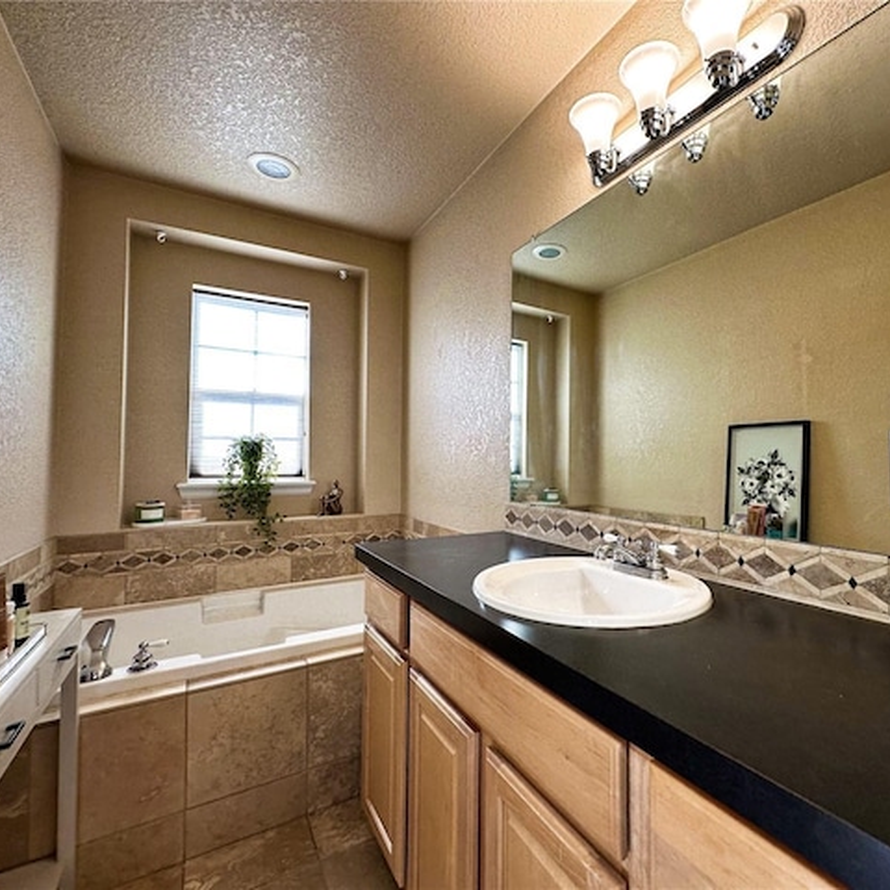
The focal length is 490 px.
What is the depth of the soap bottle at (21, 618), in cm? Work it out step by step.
Edges: (18, 581), (22, 644)
Physical size ~ 14.5 cm
Size in pixels = sqrt((22 - 18)**2 + (644 - 581)**2) = 63 px
Depth = focal length * physical size / size in pixels = 490 * 14.5 / 63 = 112.8 cm
